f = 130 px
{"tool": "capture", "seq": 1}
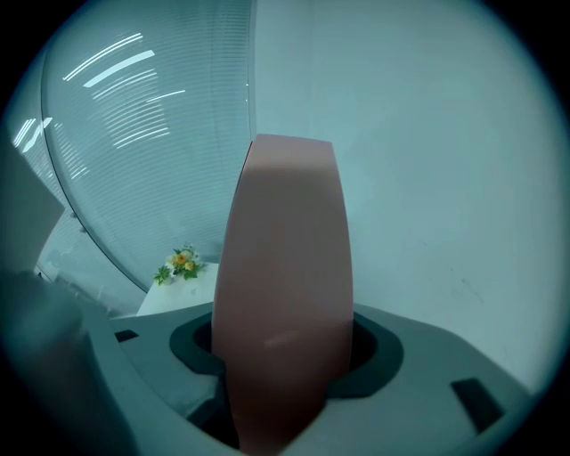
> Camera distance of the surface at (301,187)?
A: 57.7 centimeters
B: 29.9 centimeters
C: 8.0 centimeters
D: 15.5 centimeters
C
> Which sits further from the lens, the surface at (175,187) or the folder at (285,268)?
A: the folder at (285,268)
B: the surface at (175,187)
B
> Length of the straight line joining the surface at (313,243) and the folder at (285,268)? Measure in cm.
2.0 centimeters
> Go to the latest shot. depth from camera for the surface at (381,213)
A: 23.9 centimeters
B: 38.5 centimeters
B
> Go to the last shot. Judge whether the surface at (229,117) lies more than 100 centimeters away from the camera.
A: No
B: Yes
A
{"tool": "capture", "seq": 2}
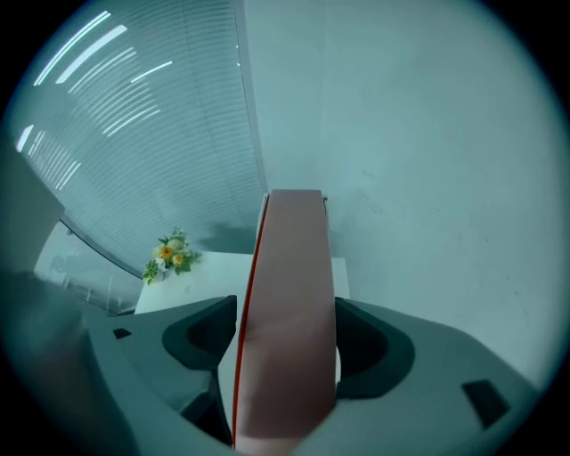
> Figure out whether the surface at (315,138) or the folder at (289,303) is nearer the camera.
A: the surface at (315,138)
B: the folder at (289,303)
B
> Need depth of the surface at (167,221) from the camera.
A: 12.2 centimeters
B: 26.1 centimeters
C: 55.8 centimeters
C
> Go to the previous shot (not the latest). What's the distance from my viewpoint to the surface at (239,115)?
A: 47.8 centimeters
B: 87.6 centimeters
A
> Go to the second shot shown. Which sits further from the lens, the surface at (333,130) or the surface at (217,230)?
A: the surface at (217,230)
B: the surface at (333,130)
A
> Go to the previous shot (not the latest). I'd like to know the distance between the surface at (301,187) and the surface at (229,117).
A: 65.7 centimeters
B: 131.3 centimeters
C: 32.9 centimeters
A
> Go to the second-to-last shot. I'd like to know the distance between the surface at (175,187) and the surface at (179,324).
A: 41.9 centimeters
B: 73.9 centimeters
B
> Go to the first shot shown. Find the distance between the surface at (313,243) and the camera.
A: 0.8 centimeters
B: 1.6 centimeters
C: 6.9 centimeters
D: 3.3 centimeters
C
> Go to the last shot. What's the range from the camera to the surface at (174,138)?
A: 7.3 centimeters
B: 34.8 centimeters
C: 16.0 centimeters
B
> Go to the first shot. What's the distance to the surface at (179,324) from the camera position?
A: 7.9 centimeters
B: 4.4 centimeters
B
